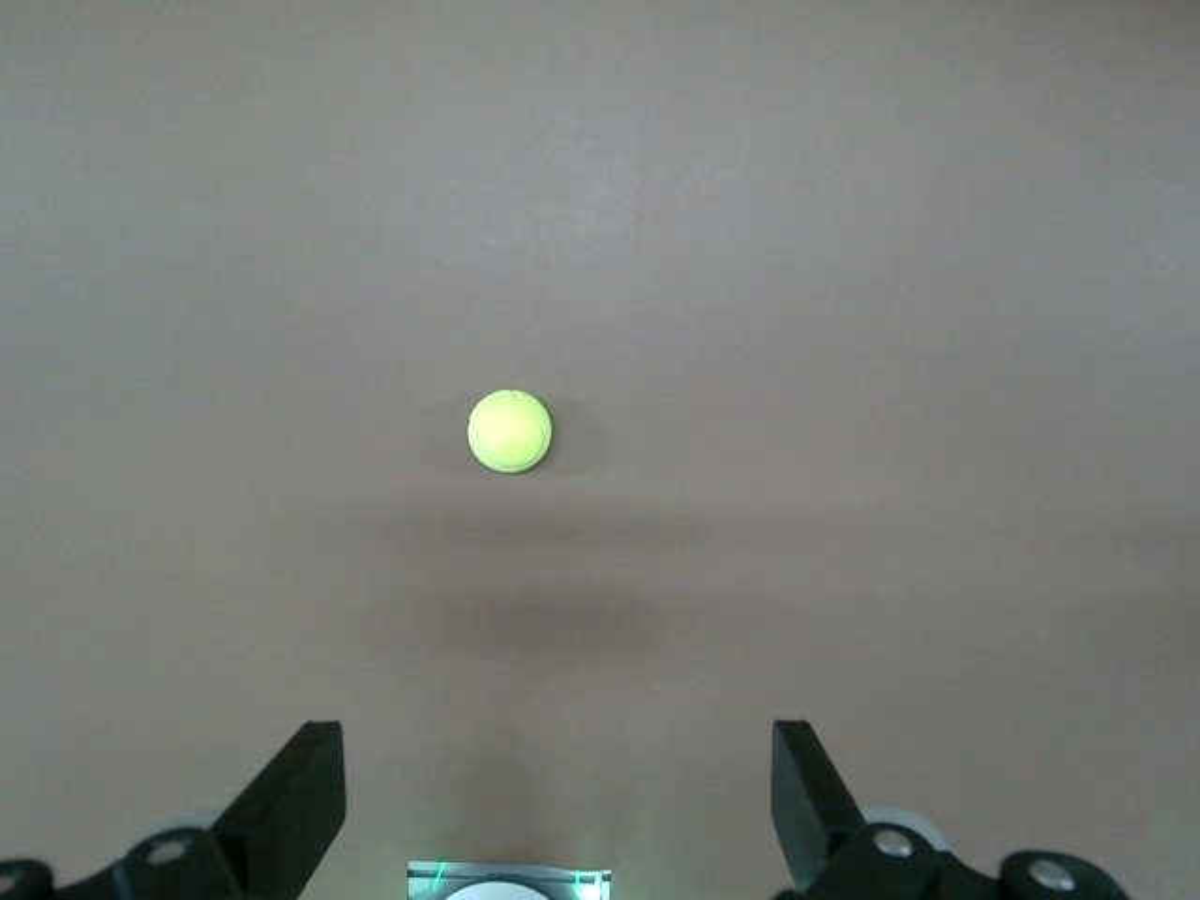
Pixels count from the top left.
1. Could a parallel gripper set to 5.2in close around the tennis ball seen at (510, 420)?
Yes
